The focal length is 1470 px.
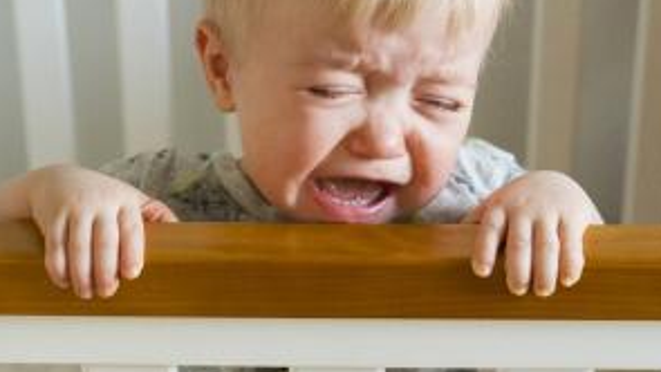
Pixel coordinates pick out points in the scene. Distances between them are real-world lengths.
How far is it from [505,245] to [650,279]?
0.06m

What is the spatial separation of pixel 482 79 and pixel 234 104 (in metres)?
0.73

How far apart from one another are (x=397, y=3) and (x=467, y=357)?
0.17 meters

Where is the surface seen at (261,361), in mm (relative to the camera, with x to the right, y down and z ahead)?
(-31, 80, 668)

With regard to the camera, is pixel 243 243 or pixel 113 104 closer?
pixel 243 243

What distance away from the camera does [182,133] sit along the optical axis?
155cm

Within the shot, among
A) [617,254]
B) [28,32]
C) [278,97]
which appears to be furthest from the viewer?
[28,32]

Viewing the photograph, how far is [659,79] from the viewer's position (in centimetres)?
136

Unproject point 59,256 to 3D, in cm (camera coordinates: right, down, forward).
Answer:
(-12, 3, 64)

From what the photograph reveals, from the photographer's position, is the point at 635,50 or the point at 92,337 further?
the point at 635,50

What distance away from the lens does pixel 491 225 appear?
25.3 inches

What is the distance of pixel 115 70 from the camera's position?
1.52m

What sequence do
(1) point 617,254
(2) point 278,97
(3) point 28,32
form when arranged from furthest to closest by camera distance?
(3) point 28,32, (2) point 278,97, (1) point 617,254

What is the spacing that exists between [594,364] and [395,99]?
17 centimetres

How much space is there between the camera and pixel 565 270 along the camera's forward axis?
24.8 inches

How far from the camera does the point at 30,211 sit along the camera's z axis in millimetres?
725

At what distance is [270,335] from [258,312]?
0.07 ft

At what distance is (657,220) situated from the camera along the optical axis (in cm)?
140

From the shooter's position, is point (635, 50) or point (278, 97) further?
point (635, 50)

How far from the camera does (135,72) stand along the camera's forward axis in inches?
54.7

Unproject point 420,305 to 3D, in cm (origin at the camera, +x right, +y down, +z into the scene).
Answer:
(4, 5, 64)

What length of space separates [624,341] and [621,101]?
0.91 meters

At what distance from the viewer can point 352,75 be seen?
73 centimetres
